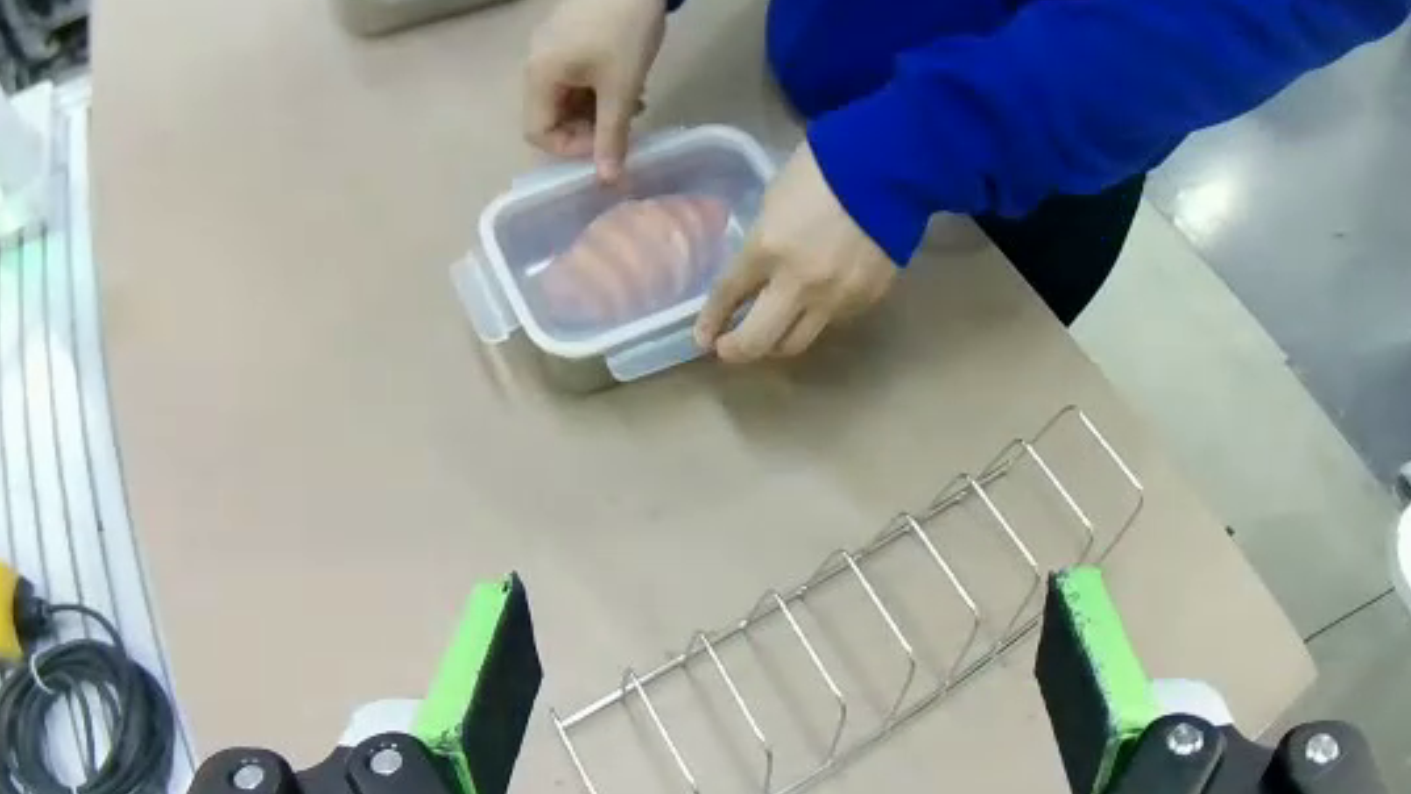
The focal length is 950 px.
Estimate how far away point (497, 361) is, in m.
0.580
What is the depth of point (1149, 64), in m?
0.439
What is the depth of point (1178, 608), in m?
0.499
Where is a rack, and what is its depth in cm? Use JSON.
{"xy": [779, 698], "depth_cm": 46.6}
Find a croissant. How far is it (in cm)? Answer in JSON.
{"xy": [645, 253], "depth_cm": 59.0}
